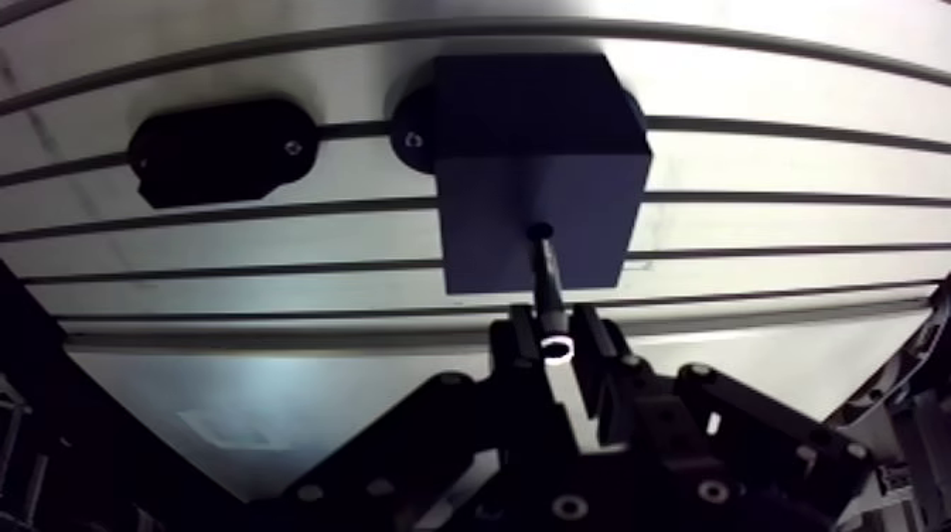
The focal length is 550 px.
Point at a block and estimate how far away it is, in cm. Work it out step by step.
Position in the image: (524, 140)
Edges: (435, 175), (648, 166)
Span in the image = √((648 − 435)² + (175 − 166)²) = 213 px
Physical span ≈ 7.3 cm
Depth = focal length × physical span ÷ span in the image = 550 × 7.3 ÷ 213 = 18.8 cm
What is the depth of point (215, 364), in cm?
39.3
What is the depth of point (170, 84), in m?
0.219
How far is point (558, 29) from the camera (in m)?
0.211
